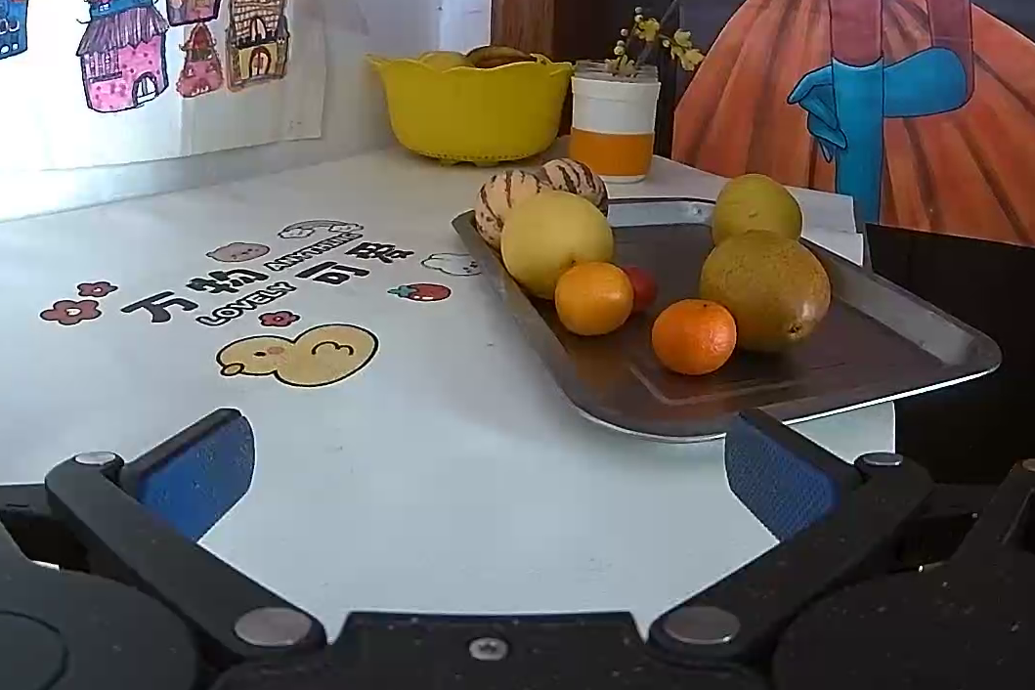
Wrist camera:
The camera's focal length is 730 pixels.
relative to the yellow bowl at pixel <451, 110>, is the metal tray at pixel <880, 344> left or right in the picture? Right.
Hey, in this wrist-cam shot, is the metal tray at pixel <880, 344> down or up from the yellow fruit at pixel <548, 230>? Down.
For a robot that picked up the yellow fruit at pixel <548, 230>, which way would it carry it to reach the metal tray at pixel <880, 344>, left or right in the frame? Right.
Given the yellow bowl at pixel <451, 110>, is the yellow fruit at pixel <548, 230> down or up from it in the picture? Down.
Is the yellow bowl at pixel <451, 110> supposed to come closer to the camera or go farther from the camera to get to the metal tray at pixel <880, 344>? Closer.
If a person carried the yellow fruit at pixel <548, 230> to the yellow bowl at pixel <451, 110>, would they be moving it farther from the camera or closer to the camera? Farther.
